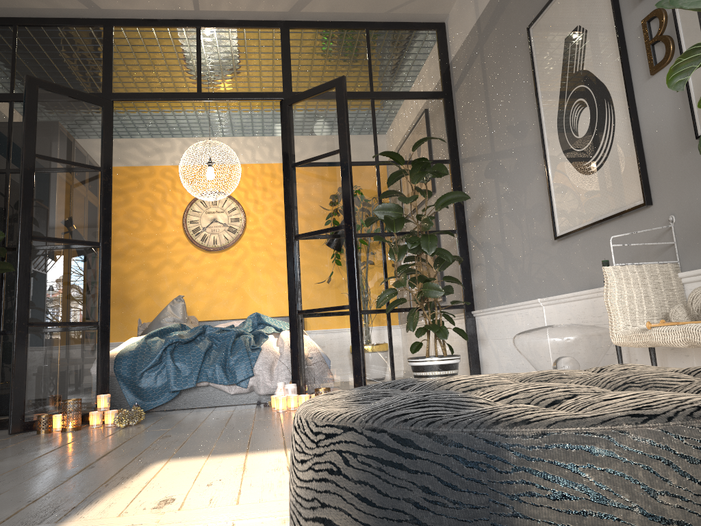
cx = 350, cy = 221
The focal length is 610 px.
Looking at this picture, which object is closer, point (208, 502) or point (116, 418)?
point (208, 502)

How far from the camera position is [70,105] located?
4.29 meters

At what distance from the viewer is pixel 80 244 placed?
417cm

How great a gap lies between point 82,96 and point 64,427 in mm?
2263

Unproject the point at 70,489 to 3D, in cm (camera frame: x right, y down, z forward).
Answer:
(-93, 89, 201)

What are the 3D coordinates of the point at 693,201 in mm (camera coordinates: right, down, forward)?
(1260, -73, 2224)

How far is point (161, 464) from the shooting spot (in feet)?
7.73

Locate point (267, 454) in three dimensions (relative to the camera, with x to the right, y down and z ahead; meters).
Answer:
(-0.33, 0.94, 2.44)

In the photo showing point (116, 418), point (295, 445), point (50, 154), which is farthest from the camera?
point (50, 154)

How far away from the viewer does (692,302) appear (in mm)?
2046

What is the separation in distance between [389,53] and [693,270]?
328 cm

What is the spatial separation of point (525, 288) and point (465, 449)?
329 cm

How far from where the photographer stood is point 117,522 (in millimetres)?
1559

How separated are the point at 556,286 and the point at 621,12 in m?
1.43

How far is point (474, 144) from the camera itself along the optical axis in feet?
14.7

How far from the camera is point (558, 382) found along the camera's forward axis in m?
0.88

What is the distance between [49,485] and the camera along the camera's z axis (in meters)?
2.10

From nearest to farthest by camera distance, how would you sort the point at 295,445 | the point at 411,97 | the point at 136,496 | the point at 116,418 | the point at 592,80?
the point at 295,445, the point at 136,496, the point at 592,80, the point at 116,418, the point at 411,97

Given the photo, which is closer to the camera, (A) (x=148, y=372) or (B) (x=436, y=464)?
(B) (x=436, y=464)

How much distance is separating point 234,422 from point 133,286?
12.3ft

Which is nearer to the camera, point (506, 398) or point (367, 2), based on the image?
point (506, 398)

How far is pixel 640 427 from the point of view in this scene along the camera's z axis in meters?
0.51

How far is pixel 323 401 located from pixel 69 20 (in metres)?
4.74
